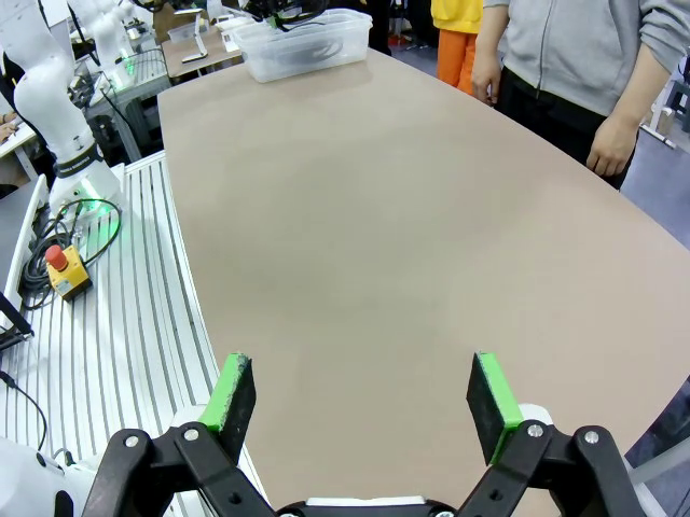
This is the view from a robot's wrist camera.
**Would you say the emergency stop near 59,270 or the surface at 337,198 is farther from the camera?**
The emergency stop near 59,270.

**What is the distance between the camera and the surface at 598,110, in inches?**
25.5 inches.

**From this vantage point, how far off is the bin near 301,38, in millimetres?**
782 millimetres.

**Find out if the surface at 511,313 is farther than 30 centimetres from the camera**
Yes.

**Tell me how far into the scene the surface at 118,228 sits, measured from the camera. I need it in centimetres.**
76.4 centimetres.

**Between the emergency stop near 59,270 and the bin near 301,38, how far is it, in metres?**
0.715 metres.

